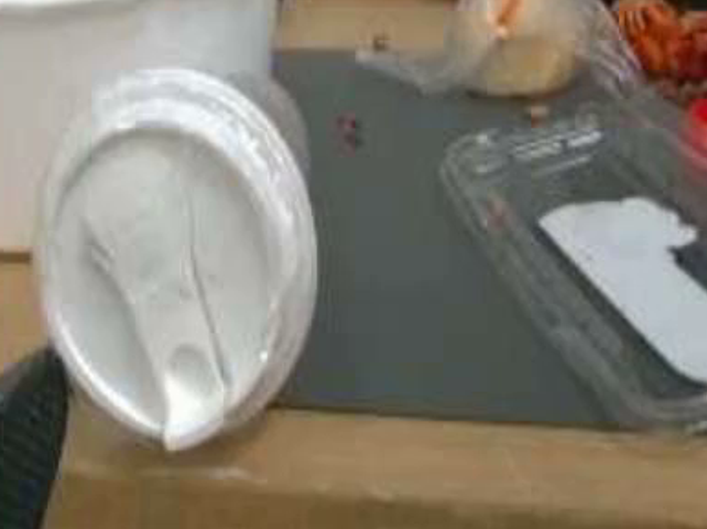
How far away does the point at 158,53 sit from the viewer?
0.377 metres

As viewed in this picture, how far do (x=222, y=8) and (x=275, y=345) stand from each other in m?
0.164

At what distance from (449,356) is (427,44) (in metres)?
0.386

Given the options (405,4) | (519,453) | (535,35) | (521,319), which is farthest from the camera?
(405,4)

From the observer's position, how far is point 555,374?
1.027 ft

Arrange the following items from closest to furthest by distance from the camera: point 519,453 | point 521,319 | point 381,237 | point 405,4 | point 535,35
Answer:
1. point 519,453
2. point 521,319
3. point 381,237
4. point 535,35
5. point 405,4

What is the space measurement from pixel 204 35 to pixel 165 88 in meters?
0.128

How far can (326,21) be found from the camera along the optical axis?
76.1 centimetres

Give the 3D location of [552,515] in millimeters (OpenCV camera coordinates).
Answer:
(58, 55, 259)

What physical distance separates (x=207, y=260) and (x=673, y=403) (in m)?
0.144

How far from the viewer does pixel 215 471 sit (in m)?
0.279

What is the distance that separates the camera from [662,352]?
1.025ft

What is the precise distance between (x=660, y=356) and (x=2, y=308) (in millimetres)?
263

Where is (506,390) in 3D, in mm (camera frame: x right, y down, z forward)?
(53, 33, 306)

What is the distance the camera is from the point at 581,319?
1.092ft

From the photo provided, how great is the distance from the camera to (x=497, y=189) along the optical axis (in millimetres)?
425

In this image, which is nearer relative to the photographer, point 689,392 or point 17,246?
point 689,392

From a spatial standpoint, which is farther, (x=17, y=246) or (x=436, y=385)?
(x=17, y=246)

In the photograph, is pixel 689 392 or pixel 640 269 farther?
pixel 640 269

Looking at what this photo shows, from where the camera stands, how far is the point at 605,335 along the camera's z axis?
1.064 feet

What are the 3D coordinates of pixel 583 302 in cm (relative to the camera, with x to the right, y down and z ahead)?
(8.8, 1.1, 34.2)

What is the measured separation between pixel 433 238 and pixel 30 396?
306 mm

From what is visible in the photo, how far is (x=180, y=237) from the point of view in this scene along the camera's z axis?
0.262 metres
